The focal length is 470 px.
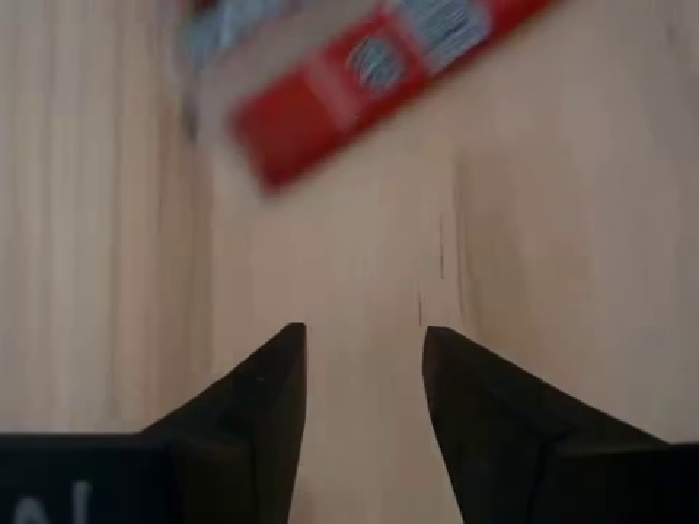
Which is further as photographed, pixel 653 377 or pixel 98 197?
pixel 98 197

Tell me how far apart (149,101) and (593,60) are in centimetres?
20.3

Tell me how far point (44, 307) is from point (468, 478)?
223mm

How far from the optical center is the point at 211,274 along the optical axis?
214 mm

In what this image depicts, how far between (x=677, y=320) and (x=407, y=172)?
12.0cm

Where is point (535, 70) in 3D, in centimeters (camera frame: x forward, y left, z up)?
(20.3, -7.8, 8.1)

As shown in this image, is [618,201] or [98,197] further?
[98,197]

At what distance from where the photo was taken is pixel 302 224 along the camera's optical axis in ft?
0.691

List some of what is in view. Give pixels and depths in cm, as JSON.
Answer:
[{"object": "loose bags", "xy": [356, 73], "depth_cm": 21.0}]

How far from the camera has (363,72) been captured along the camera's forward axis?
210 mm

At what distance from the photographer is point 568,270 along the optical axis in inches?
7.54

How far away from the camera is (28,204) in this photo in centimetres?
23.2

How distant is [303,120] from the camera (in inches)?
8.33

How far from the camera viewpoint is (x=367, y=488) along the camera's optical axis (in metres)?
0.193

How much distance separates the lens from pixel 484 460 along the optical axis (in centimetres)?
7.6

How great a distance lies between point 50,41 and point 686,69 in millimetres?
301

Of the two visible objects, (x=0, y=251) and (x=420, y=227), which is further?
(x=0, y=251)

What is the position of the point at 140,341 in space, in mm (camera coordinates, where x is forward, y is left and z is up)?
(215, 98, -37)
